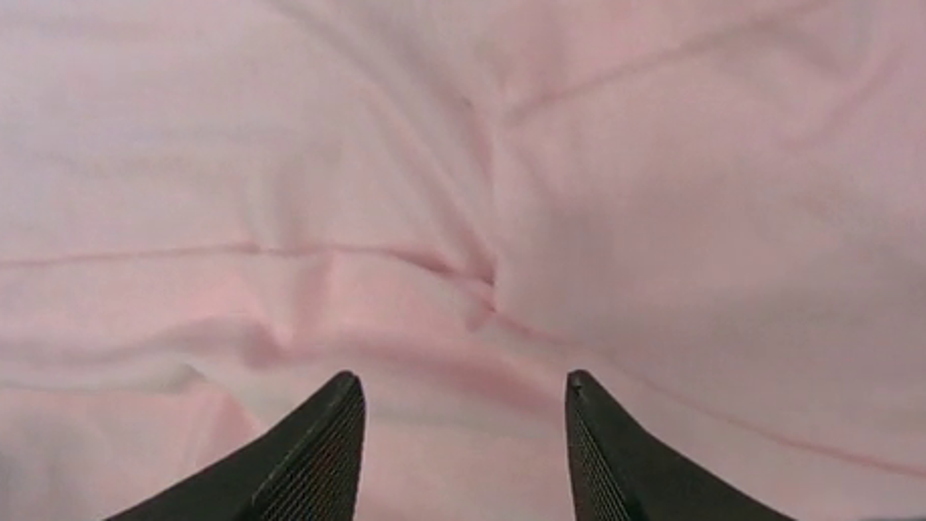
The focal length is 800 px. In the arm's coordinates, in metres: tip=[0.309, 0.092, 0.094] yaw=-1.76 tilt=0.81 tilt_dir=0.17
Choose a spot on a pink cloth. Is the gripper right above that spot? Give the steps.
Pink cloth: at (721, 103)
Going straight down, the gripper lands at: (569, 321)
Offset right in the image ≈ 0.041 m
Offset up in the image ≈ 0.059 m
Image right, in the arm's axes = (cos(yaw), sin(yaw)) = (cos(-1.76), sin(-1.76)) = (-0.188, -0.982)
Image up, in the arm's axes = (-sin(yaw), cos(yaw)) = (0.982, -0.188)
Move = offset right · image right + offset up · image up = 0.041 · (-0.188, -0.982) + 0.059 · (0.982, -0.188) = (0.050, -0.051) m
New position = tip + move = (0.309, 0.092) + (0.050, -0.051) = (0.359, 0.041) m
Distance to move = √(0.050² + (-0.051)²) = 0.071 m
Lined up (within 0.02 m)? 0.071 ≥ 0.02, so no
